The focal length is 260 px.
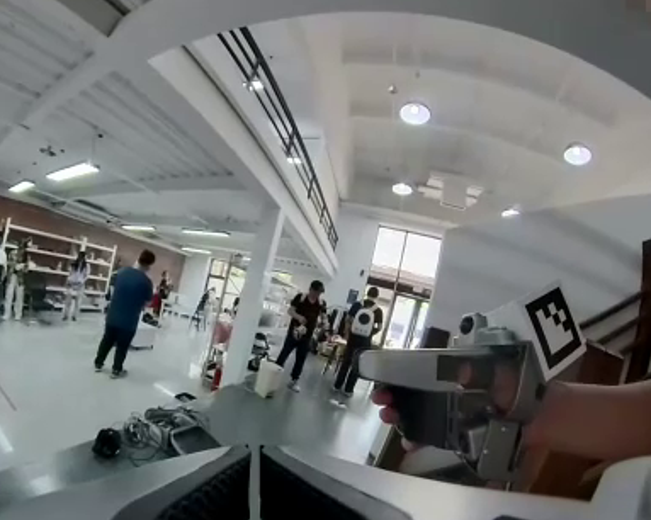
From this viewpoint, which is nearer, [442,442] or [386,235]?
[442,442]

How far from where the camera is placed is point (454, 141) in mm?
5980

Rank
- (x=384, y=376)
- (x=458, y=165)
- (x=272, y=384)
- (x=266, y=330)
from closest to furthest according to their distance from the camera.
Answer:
1. (x=384, y=376)
2. (x=272, y=384)
3. (x=266, y=330)
4. (x=458, y=165)

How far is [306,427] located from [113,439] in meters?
1.884

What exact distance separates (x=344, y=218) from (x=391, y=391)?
8.700 m

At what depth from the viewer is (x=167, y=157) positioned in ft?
9.174

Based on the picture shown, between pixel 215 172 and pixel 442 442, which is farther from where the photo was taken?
pixel 215 172

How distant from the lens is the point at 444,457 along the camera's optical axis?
1523mm

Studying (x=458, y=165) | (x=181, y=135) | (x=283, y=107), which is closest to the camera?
(x=181, y=135)

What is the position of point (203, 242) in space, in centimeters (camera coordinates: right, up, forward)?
(-272.8, 49.5, 546.8)

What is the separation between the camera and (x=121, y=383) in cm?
229.3

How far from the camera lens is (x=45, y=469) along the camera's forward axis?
525 mm

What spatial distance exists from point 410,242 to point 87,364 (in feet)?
28.661

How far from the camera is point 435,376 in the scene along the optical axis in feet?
0.572

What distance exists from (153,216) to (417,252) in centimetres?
744.6

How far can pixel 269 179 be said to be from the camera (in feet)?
9.565

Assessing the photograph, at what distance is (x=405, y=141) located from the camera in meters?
6.508

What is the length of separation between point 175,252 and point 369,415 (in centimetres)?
587.3

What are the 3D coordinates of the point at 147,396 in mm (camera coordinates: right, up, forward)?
(-2057, -1564, 2234)

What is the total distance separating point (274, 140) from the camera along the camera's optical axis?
8.661 feet

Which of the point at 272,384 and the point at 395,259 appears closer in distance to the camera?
the point at 272,384

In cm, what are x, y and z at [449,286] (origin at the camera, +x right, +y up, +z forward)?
(93.6, -16.8, 194.1)

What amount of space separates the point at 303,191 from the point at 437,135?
4061 millimetres
